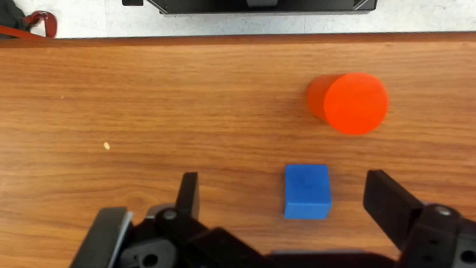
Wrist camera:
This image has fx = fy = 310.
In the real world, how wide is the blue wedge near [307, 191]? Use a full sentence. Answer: The real width of the blue wedge near [307, 191] is roughly 3.0 cm.
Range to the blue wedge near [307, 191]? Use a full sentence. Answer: The estimated depth of the blue wedge near [307, 191] from the camera is 20.5 cm.
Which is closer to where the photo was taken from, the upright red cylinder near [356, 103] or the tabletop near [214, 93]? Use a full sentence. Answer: Between the upright red cylinder near [356, 103] and the tabletop near [214, 93], the one closer to the camera is the upright red cylinder.
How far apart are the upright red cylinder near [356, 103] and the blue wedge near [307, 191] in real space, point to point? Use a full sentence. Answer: The direct distance between the upright red cylinder near [356, 103] and the blue wedge near [307, 191] works out to 7.8 cm.
